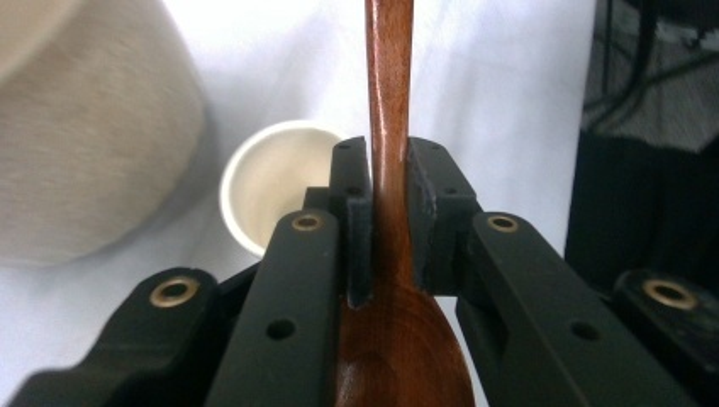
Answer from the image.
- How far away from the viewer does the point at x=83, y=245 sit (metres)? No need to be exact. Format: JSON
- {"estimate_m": 0.18}
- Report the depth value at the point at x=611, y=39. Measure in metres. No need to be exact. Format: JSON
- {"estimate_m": 1.13}
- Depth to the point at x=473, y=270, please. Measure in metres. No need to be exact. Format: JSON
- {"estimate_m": 0.08}
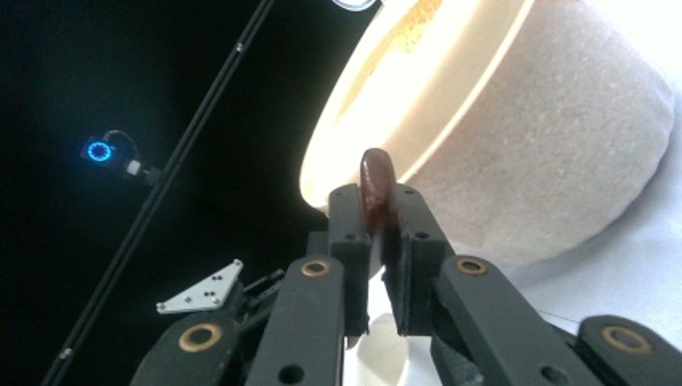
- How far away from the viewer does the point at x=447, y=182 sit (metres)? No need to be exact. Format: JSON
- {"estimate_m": 0.16}
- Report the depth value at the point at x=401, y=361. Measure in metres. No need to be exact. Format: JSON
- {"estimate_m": 0.24}
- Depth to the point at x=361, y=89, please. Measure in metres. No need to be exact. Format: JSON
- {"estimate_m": 0.28}
